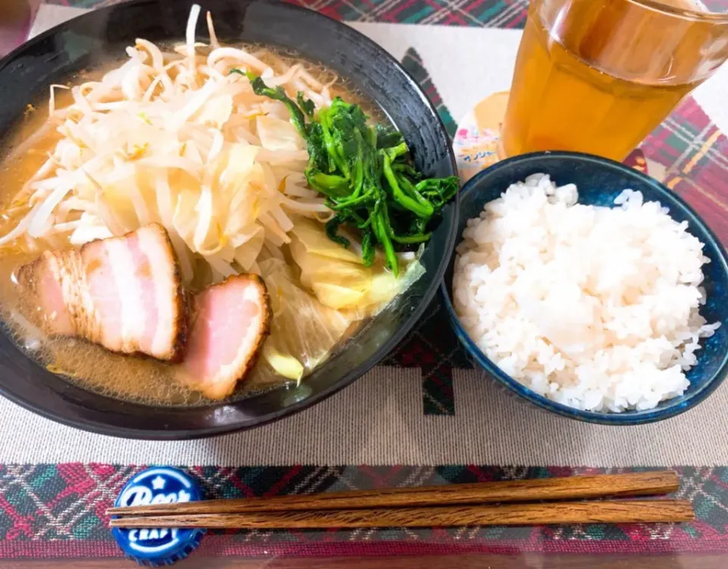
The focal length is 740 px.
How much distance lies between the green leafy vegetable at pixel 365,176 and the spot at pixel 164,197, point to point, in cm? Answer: That's roughly 8.0 centimeters.
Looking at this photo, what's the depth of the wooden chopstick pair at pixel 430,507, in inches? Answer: 10.8 inches.
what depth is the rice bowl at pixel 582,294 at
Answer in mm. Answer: 290 millimeters or so.
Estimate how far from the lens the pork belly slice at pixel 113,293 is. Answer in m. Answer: 0.276 meters.
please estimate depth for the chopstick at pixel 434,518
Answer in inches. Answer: It's 10.7 inches away.
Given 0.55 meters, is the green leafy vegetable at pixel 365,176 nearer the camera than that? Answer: Yes.
